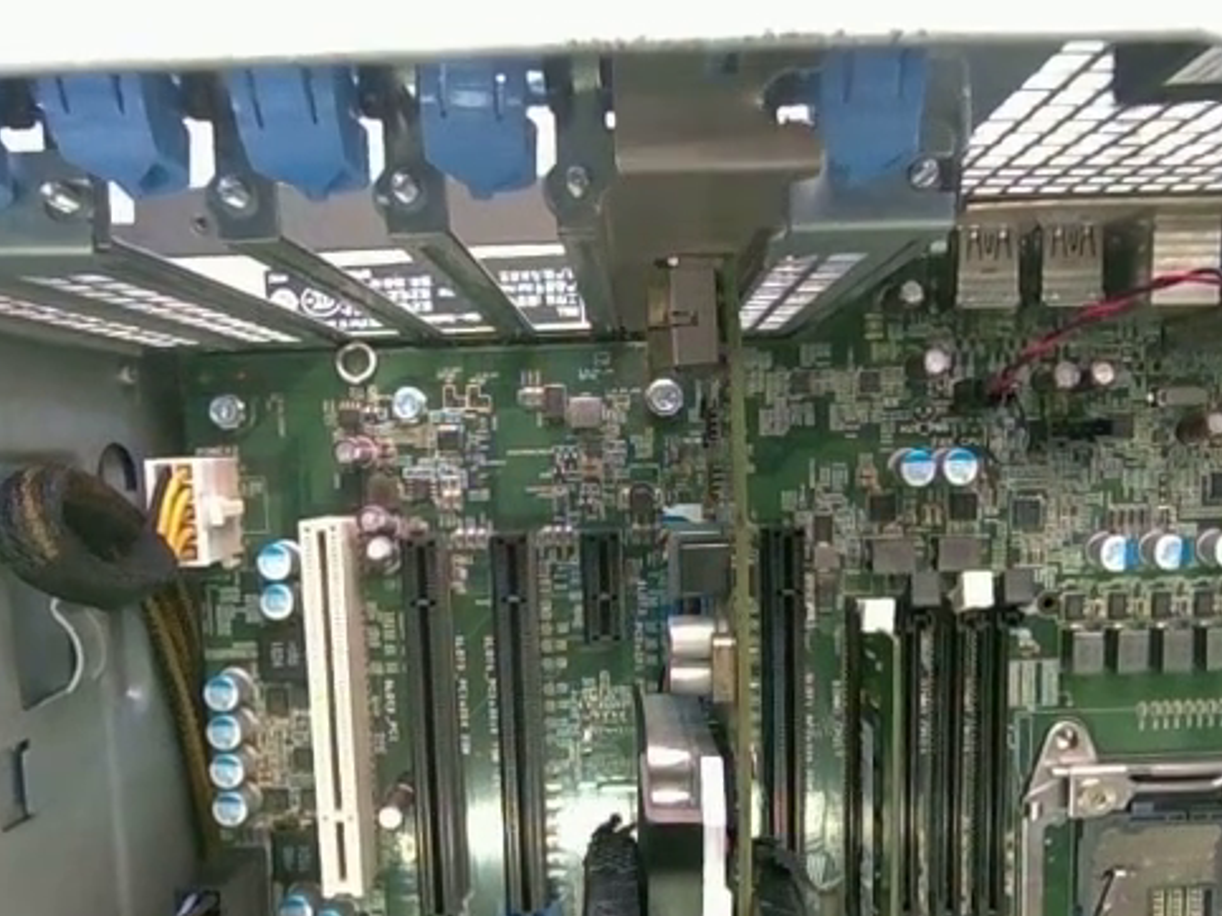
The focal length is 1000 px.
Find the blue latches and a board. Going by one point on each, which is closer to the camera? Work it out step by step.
Blue latches: at (297, 120), depth ~ 10.3 cm
Board: at (489, 449), depth ~ 22.8 cm
Depths: 10.3 < 22.8
Closer to the camera: blue latches
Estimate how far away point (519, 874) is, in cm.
23.6
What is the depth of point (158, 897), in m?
0.222
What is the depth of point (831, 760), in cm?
23.4
